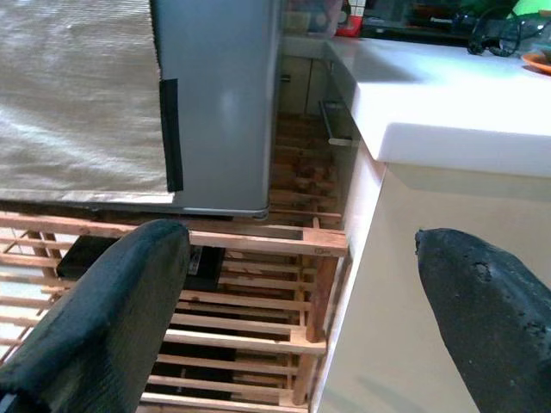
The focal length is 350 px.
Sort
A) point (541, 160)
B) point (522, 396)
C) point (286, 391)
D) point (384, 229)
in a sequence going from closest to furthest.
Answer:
point (522, 396) → point (541, 160) → point (384, 229) → point (286, 391)

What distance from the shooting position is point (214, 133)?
0.360 meters

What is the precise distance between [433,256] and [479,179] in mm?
271

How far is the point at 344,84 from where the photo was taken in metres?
0.463

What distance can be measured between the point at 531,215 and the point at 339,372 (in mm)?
340

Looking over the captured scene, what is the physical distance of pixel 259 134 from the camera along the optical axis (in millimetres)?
368

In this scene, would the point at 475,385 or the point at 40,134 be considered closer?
the point at 475,385

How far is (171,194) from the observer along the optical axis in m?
0.391

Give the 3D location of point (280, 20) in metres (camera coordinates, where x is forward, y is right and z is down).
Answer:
(0.317, 0.007, -0.167)

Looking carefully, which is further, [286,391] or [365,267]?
[286,391]

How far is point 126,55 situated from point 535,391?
13.73 inches

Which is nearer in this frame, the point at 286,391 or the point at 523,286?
the point at 523,286

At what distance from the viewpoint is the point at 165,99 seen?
0.337 meters

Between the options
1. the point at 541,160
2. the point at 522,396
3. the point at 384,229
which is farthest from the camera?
the point at 384,229

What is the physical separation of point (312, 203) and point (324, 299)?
13.9 centimetres

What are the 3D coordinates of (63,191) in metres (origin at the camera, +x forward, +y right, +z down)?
(0.384, -0.231, -0.013)

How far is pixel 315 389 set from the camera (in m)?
0.591

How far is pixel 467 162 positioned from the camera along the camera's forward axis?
303 mm

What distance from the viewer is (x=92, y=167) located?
37.1 centimetres

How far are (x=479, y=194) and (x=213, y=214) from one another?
28.3cm

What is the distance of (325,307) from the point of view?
0.504 metres

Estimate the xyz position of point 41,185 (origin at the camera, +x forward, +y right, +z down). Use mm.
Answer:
(382, -254, -19)

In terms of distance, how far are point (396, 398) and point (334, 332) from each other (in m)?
0.175
